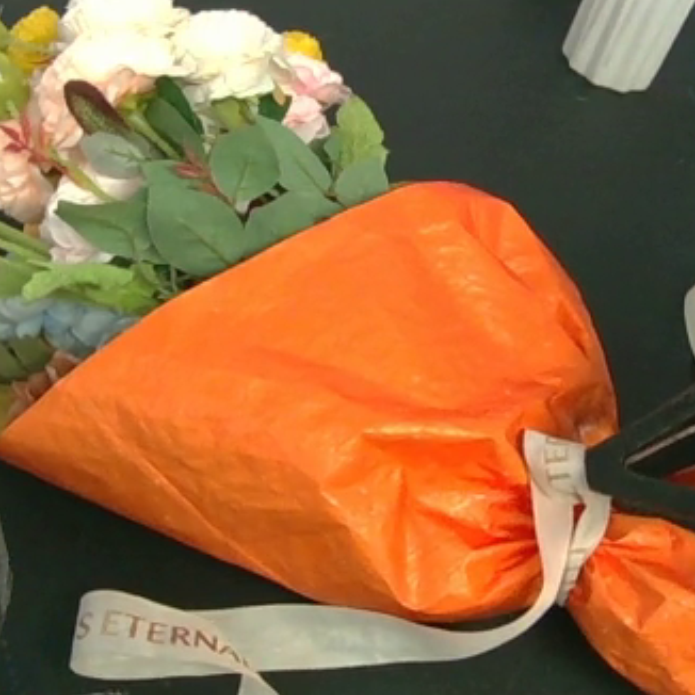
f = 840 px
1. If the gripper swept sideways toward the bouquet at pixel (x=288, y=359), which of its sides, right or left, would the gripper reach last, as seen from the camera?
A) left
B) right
A) left
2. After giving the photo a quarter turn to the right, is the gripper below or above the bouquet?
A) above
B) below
B) below
